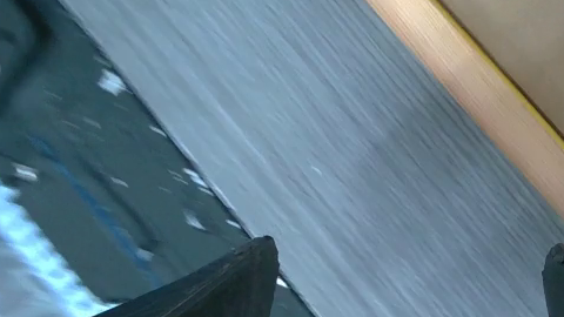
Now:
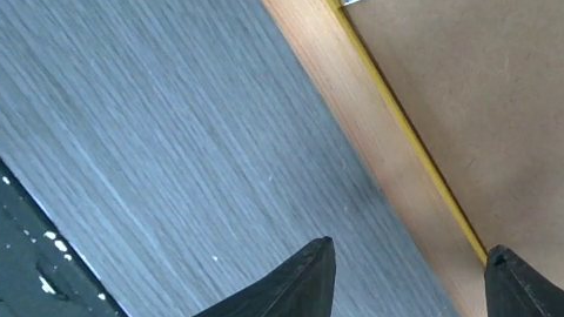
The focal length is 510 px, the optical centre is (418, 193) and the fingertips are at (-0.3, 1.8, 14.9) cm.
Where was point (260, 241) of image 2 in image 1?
[351, 145]
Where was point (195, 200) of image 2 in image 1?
[297, 119]
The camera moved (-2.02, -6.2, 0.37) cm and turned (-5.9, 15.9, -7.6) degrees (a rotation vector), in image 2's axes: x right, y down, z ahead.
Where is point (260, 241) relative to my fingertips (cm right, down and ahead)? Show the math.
In image 1: (351, 145)
Lens distortion: small
Without the rotation = (351, 145) rotated by (5.9, -15.9, 7.6) degrees = (207, 66)
Shift in y = 66 - 241 = -175 px
Pixels from centre = 66 - 193 = -127 px
Depth = (focal length * move down - pixels from centre * move ahead) / shift = (510 * (-6.2) - (-127) * 0.37) / (-175) = (-3162 - (-46.99)) / (-175) = -3115.01 / (-175) = 17.8 cm
Right of the camera = (x - centre x) * depth / focal length = (260 - 418) * 17.8 / 510 = -5.5 cm
Down from the camera = (y - centre y) * depth / focal length = (241 - 193) * 17.8 / 510 = 1.7 cm
From the fingertips = (right, down, depth) - fingertips = (-5.5, 1.7, 17.8) - (-0.3, 1.8, 14.9) = (-5.2, -0.1, 2.9) cm
Between the fingers? no
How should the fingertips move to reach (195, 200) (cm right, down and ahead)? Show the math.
In image 1: (297, 119)
Lens distortion: small
Without the rotation = (297, 119) rotated by (5.9, -15.9, 7.6) degrees = (144, 25)
Shift in y = 25 - 200 = -175 px
Pixels from centre = 25 - 193 = -168 px
Depth = (focal length * move down - pixels from centre * move ahead) / shift = (510 * (-6.2) - (-168) * 0.37) / (-175) = (-3162 - (-62.16)) / (-175) = -3099.84 / (-175) = 17.7 cm
Right of the camera = (x - centre x) * depth / focal length = (195 - 418) * 17.7 / 510 = -7.7 cm
Down from the camera = (y - centre y) * depth / focal length = (200 - 193) * 17.7 / 510 = 0.2 cm
From the fingertips = (right, down, depth) - fingertips = (-7.7, 0.2, 17.7) - (-0.3, 1.8, 14.9) = (-7.4, -1.6, 2.8) cm
Between the fingers? no
